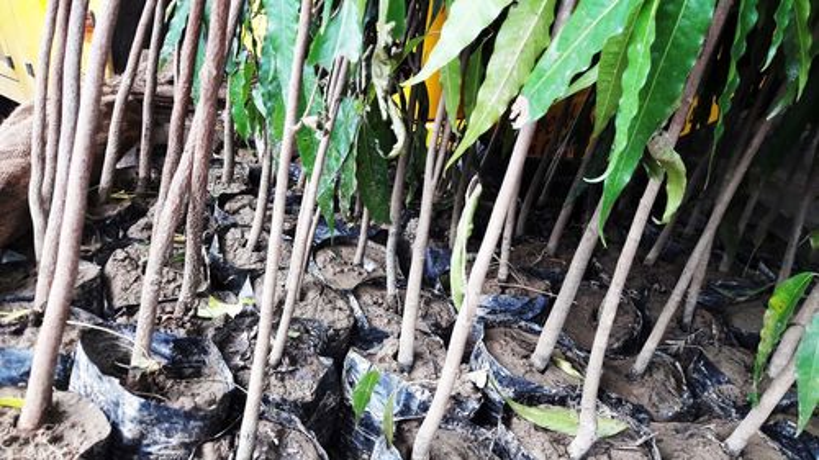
Tell me how far into the scene point (621, 18) sits, measured from the camera. Measure in mm.
about 476mm
Distance between the torn plastic bag at pixel (151, 413) and the green leaf at pixel (462, 244) please
Measure in mm.
about 335mm
What distance separates the sapling at pixel (308, 215) from the camera? Measure in mm.
about 677mm
the torn plastic bag at pixel (151, 413) vs point (307, 375), which is further away
point (307, 375)
What distance separates point (585, 30) from the sapling at pixel (308, 215)? Measure in mm.
about 311mm
how far between point (621, 18) and point (7, 338)
Measure in mm.
about 665mm
For this image, is the green leaf at pixel (462, 244) less than 1000mm away from the camera?
yes
I want to know how far point (7, 338) is from the camera. Measure in mm.
about 746mm
